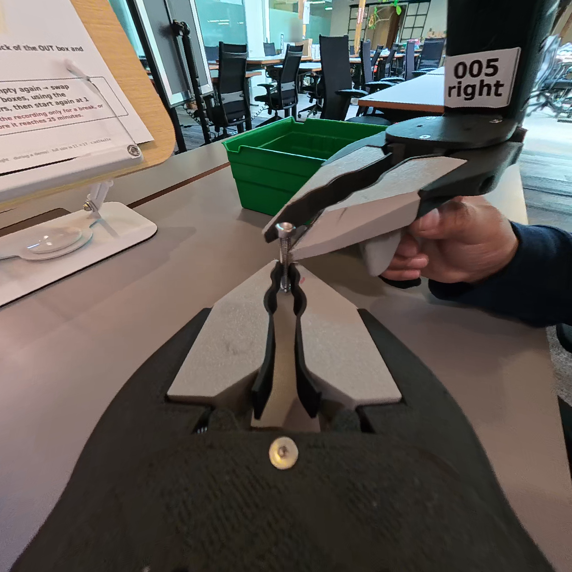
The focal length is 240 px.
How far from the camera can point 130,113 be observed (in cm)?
27.4

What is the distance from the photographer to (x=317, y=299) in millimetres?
101

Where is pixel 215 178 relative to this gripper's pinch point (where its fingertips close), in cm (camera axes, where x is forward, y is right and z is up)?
(36.5, -15.1, 21.8)

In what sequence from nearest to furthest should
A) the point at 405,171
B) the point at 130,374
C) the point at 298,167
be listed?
the point at 405,171
the point at 130,374
the point at 298,167

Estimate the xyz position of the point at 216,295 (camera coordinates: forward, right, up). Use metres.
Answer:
(0.271, -0.079, -0.011)

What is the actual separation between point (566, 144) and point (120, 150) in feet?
17.056

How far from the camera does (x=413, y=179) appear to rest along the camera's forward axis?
0.118 metres

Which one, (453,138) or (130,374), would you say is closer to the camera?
(453,138)

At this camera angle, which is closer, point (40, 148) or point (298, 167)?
point (40, 148)

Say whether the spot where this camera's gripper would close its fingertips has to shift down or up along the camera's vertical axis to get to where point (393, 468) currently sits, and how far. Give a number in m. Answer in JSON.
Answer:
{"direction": "down", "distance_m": 0.051}

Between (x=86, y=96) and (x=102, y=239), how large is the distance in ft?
0.566

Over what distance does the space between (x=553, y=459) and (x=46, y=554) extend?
0.855ft

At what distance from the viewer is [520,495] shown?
14.8 cm

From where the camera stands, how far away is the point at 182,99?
0.741 metres

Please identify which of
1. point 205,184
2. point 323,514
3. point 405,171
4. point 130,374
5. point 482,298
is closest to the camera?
point 323,514

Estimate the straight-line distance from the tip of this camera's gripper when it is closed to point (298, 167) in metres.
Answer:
0.209

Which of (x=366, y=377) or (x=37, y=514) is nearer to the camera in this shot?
(x=366, y=377)

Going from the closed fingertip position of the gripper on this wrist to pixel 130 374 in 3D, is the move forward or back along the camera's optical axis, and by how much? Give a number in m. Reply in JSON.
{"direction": "forward", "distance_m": 0.053}

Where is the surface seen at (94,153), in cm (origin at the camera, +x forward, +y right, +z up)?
(24.1, -19.2, 13.3)

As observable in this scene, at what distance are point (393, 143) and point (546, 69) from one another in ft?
22.970

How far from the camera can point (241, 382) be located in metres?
0.068

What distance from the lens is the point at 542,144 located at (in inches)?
126.79

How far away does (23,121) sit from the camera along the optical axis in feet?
0.711

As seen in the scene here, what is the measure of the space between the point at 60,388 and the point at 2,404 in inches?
1.56

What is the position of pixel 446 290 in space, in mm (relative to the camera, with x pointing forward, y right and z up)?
(250, 168, -4)

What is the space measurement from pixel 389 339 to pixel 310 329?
0.027 metres

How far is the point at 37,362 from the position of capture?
214 millimetres
